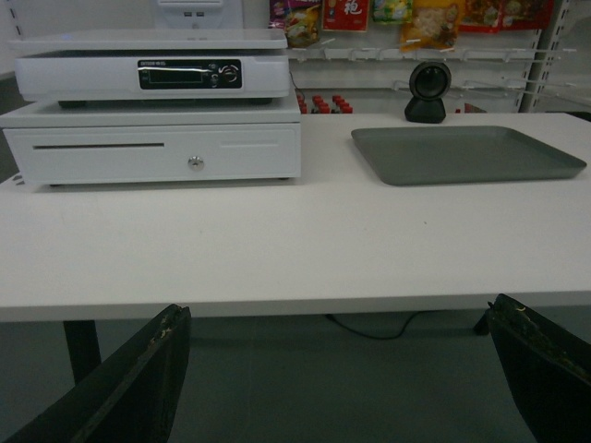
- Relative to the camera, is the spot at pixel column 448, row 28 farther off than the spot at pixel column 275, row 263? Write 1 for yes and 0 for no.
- 1
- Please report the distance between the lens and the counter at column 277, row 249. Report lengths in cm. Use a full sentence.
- Seen from the camera, the counter at column 277, row 249 lies at a depth of 41.5 cm.
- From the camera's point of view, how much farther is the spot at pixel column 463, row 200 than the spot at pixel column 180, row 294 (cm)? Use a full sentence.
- Subtracting the depth of the spot at pixel column 180, row 294 from that of the spot at pixel column 463, row 200 gives 17.6 cm.
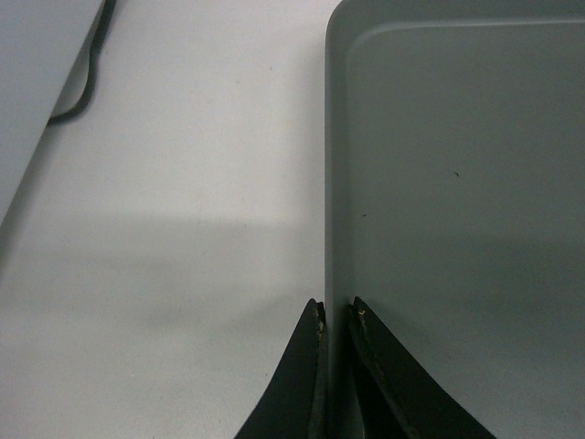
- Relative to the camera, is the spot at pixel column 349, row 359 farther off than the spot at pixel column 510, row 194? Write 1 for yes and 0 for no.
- 0
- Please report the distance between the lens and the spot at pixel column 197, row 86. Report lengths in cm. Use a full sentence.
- Seen from the camera, the spot at pixel column 197, row 86 lies at a depth of 16.6 cm.
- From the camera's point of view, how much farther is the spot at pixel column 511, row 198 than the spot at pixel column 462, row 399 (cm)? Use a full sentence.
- Subtracting the depth of the spot at pixel column 462, row 399 from that of the spot at pixel column 511, row 198 gives 2.4 cm.
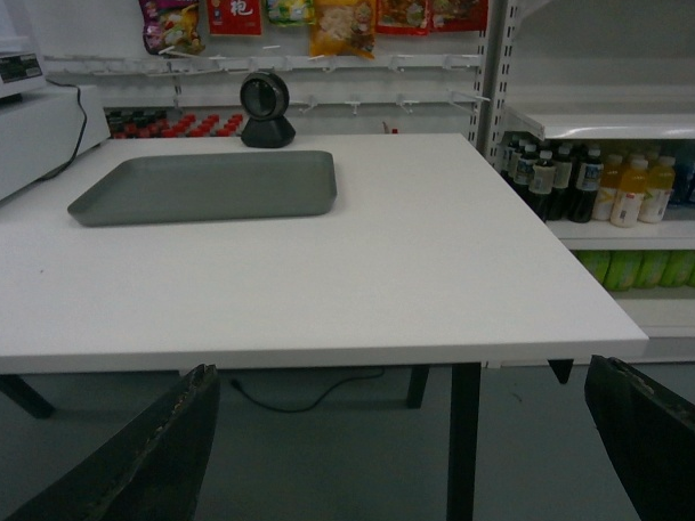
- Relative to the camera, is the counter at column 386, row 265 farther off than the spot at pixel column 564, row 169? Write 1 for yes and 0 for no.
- 0
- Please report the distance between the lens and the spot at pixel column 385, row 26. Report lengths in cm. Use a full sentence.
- Seen from the camera, the spot at pixel column 385, row 26 lies at a depth of 125.6 cm.
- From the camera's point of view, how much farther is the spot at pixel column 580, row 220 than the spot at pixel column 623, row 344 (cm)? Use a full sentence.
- Subtracting the depth of the spot at pixel column 623, row 344 from that of the spot at pixel column 580, row 220 gives 92.1 cm.
